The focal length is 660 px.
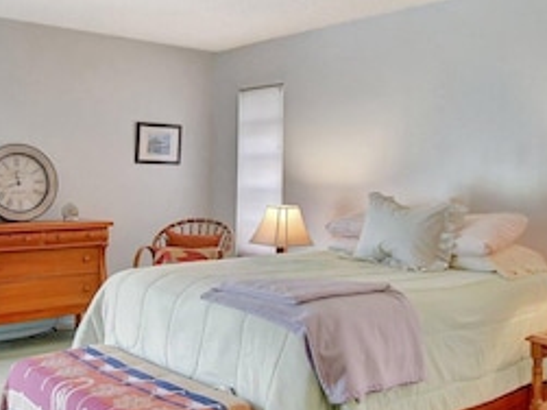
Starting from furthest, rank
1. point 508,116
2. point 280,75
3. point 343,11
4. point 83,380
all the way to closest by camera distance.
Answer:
point 280,75, point 343,11, point 508,116, point 83,380

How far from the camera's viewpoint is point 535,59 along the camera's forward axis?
12.6 feet

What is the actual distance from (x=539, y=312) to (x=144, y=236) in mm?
3663

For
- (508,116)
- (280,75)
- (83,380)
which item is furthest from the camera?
(280,75)

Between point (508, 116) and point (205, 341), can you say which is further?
point (508, 116)

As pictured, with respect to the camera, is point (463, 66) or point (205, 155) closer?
point (463, 66)

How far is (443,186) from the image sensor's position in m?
4.37

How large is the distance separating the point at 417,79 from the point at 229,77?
87.2 inches

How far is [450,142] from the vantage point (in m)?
4.33

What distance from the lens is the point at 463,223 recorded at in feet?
12.1

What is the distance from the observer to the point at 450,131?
170 inches

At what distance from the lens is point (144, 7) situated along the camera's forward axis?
15.5ft

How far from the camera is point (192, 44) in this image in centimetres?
602

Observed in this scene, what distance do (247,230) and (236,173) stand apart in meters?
0.55

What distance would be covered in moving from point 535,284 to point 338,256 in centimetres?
123

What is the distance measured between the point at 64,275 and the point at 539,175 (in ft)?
11.5

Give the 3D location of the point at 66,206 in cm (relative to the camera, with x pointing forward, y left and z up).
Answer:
(543, 164, 0)

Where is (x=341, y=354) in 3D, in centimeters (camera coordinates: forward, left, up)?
(241, -25, -54)

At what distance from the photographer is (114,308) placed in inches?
133

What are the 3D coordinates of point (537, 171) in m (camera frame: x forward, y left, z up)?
(3.86, -1.60, 0.21)

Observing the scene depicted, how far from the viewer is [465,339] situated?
9.60 ft

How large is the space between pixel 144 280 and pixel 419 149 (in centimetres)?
219

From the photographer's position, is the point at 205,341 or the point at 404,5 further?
the point at 404,5
